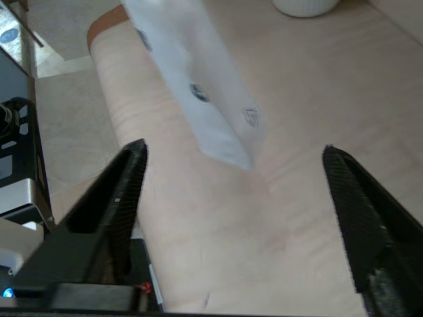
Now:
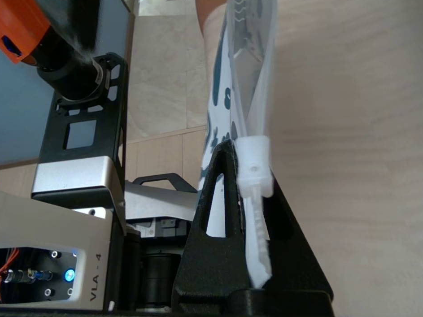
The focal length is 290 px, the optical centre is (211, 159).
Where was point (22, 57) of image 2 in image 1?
out of view
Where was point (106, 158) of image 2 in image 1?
[29, 179]
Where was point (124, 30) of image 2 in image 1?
[25, 92]
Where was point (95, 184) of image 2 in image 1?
[22, 203]
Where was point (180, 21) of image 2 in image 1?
[82, 76]
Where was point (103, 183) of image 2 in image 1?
[30, 201]
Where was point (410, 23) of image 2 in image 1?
[217, 25]
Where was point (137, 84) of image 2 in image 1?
[48, 140]
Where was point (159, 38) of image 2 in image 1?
[63, 94]
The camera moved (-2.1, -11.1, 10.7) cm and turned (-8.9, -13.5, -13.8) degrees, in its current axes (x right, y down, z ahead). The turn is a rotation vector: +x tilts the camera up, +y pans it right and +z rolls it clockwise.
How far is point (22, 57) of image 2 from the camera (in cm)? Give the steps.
Match in image 1: out of view, so can't triangulate
Estimated depth ≈ 40.1 cm
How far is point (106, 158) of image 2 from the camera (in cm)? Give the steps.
Match in image 1: (29, 179)
Lens distortion: small
With the camera's turn undone = (29, 179) rotated by (8.9, 13.5, 13.8) degrees = (117, 102)
Disparity in y = 102 − 158 = -56 px
Pixels from centre = 102 − 159 = -57 px
Depth = (focal length × move down − pixels from centre × move ahead) / disparity = (290 × (-11.1) − (-57) × 10.7) / (-56) = (-3219 − (-609.9)) / (-56) = -2609.1 / (-56) = 46.6 cm
